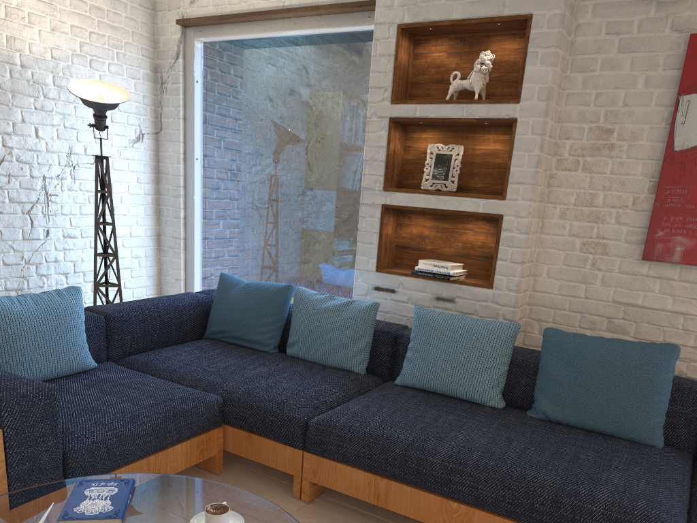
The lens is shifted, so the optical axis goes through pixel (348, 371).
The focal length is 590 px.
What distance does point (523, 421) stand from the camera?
2.54 metres

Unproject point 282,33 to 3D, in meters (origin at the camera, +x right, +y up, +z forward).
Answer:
(-0.41, 2.07, 3.63)

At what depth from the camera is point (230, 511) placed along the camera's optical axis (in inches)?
66.2

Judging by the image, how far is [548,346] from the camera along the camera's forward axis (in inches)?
102

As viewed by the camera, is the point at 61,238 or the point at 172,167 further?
the point at 172,167

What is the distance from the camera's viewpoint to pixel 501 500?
6.85ft

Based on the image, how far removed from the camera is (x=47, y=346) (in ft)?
8.42

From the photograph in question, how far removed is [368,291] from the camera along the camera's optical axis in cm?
342

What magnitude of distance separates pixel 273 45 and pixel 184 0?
2.39ft

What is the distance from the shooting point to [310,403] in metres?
2.63

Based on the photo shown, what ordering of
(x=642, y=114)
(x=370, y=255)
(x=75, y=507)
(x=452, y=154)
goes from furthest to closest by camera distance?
(x=370, y=255) → (x=452, y=154) → (x=642, y=114) → (x=75, y=507)

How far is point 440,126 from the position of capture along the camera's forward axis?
3178mm

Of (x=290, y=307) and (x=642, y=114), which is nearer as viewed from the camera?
(x=642, y=114)

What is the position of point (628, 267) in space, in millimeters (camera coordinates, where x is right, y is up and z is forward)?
(1348, 501, 2855)

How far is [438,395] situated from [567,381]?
59cm

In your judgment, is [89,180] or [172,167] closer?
[89,180]

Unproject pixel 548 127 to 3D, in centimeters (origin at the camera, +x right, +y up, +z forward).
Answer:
(95, 115, 280)

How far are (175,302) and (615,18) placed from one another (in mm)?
2605

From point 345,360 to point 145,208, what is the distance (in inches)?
86.4

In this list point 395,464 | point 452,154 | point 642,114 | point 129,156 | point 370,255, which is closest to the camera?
point 395,464

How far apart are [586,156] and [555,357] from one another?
41.1 inches

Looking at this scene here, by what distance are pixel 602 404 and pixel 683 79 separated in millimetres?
1461

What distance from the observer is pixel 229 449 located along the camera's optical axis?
277 centimetres
